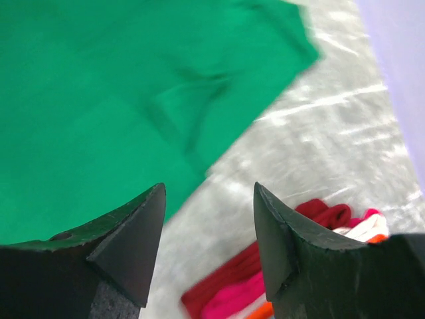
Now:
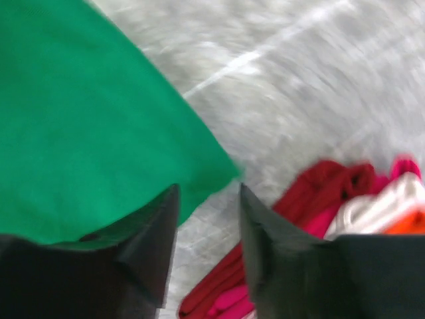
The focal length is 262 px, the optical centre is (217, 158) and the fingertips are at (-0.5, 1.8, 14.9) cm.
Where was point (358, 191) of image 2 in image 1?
[340, 224]
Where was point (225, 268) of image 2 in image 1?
[227, 268]
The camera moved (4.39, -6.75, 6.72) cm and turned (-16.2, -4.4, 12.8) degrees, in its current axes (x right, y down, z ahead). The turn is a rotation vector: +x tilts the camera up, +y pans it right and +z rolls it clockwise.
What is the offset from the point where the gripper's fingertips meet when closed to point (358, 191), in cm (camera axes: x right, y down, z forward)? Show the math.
In image 1: (340, 224)
Lens distortion: small
Corrected for the turn = (340, 224) rotated by (16.2, 4.4, -12.8) degrees = (367, 119)
Parallax in y = 119 − 191 = -72 px
Pixels from centre = 119 − 158 = -39 px
Depth = (focal length × move down − pixels from centre × move ahead) ÷ parallax = (262 × (-6.75) − (-39) × 6.72) ÷ (-72) = (-1768.5 − (-262.08)) ÷ (-72) = -1506.42 ÷ (-72) = 20.9 cm
Right of the camera = (x − centre x) × depth ÷ focal length = (358 − 217) × 20.9 ÷ 262 = 11.2 cm
Down from the camera = (y − centre y) × depth ÷ focal length = (191 − 158) × 20.9 ÷ 262 = 2.6 cm
Offset = (right, down, depth) − fingertips = (11.2, 2.6, 20.9) − (-0.5, 1.8, 14.9) = (11.7, 0.8, 6.0) cm
Between the fingers? no
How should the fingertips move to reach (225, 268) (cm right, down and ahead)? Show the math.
In image 1: (227, 268)
Lens distortion: small
Corrected for the turn = (227, 268) rotated by (16.2, 4.4, -12.8) degrees = (261, 183)
Parallax in y = 183 − 268 = -85 px
Pixels from centre = 183 − 158 = 25 px
Depth = (focal length × move down − pixels from centre × move ahead) ÷ parallax = (262 × (-6.75) − 25 × 6.72) ÷ (-85) = (-1768.5 − 168) ÷ (-85) = -1936.5 ÷ (-85) = 22.8 cm
Right of the camera = (x − centre x) × depth ÷ focal length = (225 − 217) × 22.8 ÷ 262 = 0.7 cm
Down from the camera = (y − centre y) × depth ÷ focal length = (268 − 158) × 22.8 ÷ 262 = 9.6 cm
Offset = (right, down, depth) − fingertips = (0.7, 9.6, 22.8) − (-0.5, 1.8, 14.9) = (1.2, 7.8, 7.9) cm
Between the fingers? no
